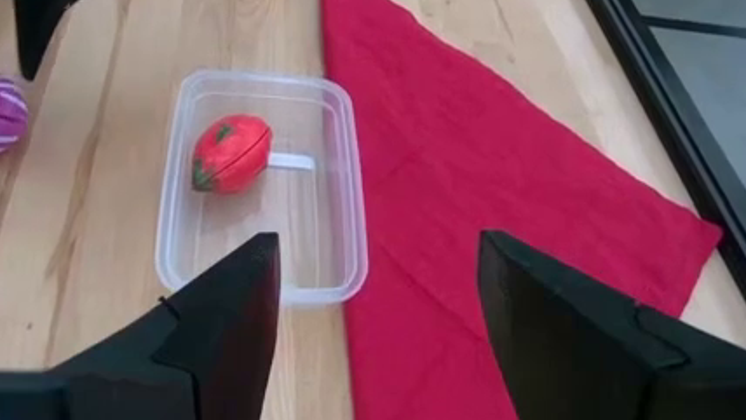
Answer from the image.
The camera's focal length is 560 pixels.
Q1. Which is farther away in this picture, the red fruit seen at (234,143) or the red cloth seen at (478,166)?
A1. red cloth

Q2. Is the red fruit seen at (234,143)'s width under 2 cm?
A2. No

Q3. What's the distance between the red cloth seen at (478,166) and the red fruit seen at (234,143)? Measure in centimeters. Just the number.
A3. 20.3

